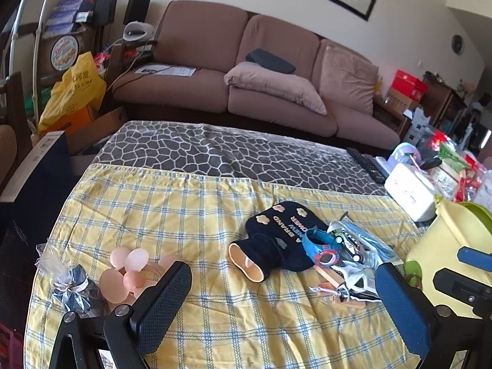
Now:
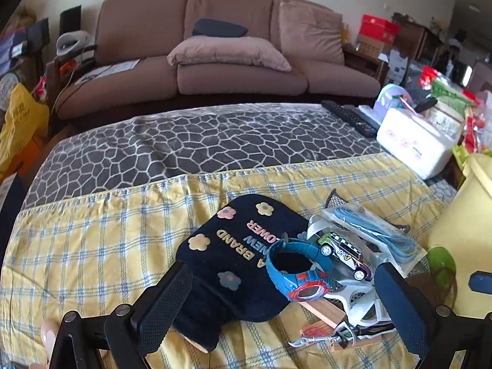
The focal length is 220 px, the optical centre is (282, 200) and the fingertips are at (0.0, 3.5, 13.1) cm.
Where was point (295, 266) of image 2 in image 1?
[320, 243]
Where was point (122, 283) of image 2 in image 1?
[200, 234]
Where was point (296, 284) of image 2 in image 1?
[321, 249]
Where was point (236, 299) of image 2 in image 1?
[284, 253]
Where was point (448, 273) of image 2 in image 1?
[417, 278]
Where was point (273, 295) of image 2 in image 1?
[304, 257]
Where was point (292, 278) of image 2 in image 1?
[319, 247]
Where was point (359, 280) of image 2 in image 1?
[355, 262]
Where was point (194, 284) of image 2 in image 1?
[263, 238]
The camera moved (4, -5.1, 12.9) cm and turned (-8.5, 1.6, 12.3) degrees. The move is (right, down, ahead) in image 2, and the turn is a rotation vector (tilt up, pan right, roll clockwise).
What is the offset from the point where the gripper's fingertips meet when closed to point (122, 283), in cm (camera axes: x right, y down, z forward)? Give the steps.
In image 1: (200, 234)
Lens distortion: too large to triangulate
Estimated depth ≈ 15.8 cm
Right of the camera ≈ -15.3 cm
Down from the camera ≈ 7.9 cm
Offset = (right, down, depth) − fingertips = (-15.3, 7.9, 15.8) − (0.0, 3.5, 13.1) = (-15.3, 4.4, 2.7) cm
Between the fingers? no
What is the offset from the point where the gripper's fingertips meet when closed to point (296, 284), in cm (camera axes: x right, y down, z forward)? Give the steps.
In image 1: (321, 249)
Lens distortion: small
Corrected for the turn = (321, 249) rotated by (8.5, -1.6, -12.3) degrees = (320, 207)
Disparity in y = 207 − 284 = -77 px
Pixels from centre = 207 − 200 = 7 px
Depth = (focal length × move down − pixels from centre × move ahead) ÷ disparity = (220 × (-5.1) − 7 × 12.9) ÷ (-77) = (-1122 − 90.3) ÷ (-77) = -1212.3 ÷ (-77) = 15.7 cm
Right of the camera ≈ 1.0 cm
Down from the camera ≈ 6.3 cm
Offset = (right, down, depth) − fingertips = (1.0, 6.3, 15.7) − (0.0, 3.5, 13.1) = (1.0, 2.8, 2.6) cm
Between the fingers? no
